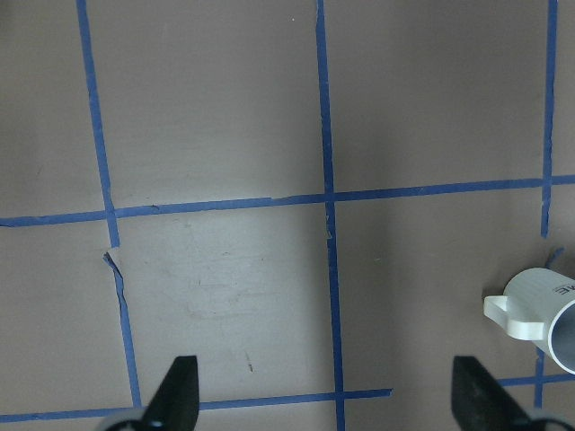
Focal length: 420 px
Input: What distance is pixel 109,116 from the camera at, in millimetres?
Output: 438 mm
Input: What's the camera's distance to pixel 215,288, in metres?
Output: 0.471 m
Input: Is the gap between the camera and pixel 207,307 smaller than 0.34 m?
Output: No
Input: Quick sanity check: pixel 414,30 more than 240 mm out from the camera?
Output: Yes
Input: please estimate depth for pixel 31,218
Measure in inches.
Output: 17.9 in
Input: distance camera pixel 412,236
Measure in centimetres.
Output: 46.5 cm
